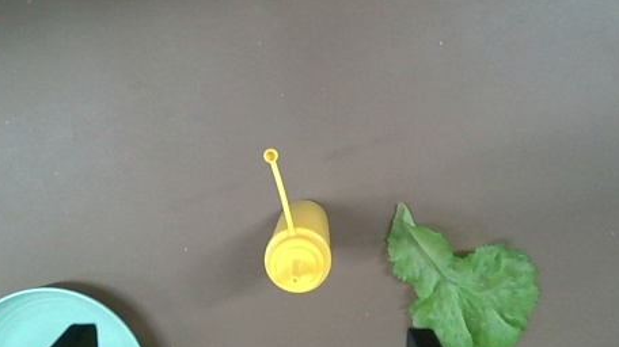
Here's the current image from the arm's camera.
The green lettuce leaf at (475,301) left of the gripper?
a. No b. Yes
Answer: a
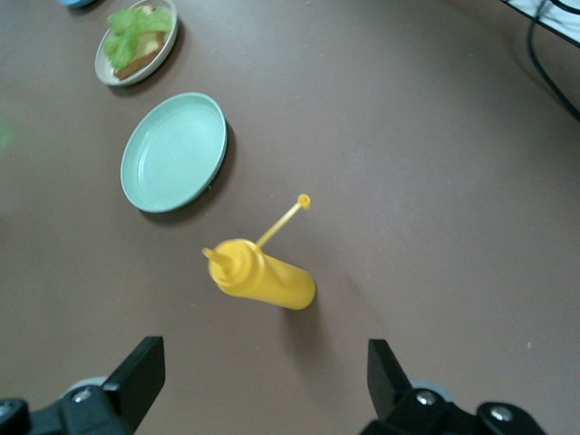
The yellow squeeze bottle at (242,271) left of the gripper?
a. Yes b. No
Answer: a
